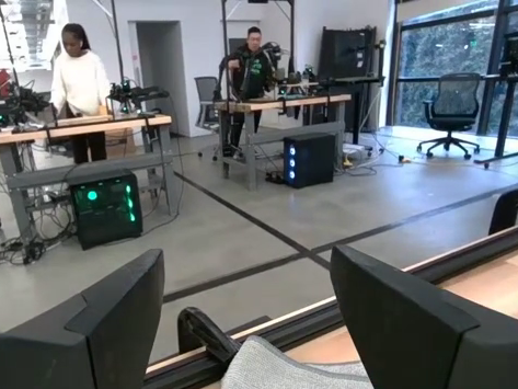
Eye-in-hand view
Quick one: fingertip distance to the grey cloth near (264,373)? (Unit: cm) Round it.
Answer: 22
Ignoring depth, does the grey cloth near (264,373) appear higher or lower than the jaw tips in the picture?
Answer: lower
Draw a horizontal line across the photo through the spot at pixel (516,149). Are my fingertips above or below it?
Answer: below
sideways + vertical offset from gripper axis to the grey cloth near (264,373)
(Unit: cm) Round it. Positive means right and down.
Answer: (3, 17)
